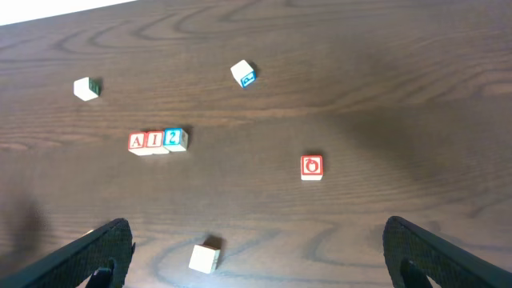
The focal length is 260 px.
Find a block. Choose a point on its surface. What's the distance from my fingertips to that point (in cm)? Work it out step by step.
Where the fingertips would meet: at (253, 238), depth ≈ 9.5 cm
Block: at (244, 74), depth ≈ 45.0 cm
Ahead = object depth - fingertip depth = 45.0 - 9.5 = 35.5 cm
Right of the fingertips ≈ -1.6 cm
Down from the fingertips ≈ -15.3 cm
Straight-line distance = √(ahead² + right² + down²) = √(35.5² + (-1.6)² + (-15.3)²) = 38.7 cm
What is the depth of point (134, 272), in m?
0.39
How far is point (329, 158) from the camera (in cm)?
40.5
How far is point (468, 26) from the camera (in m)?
0.44
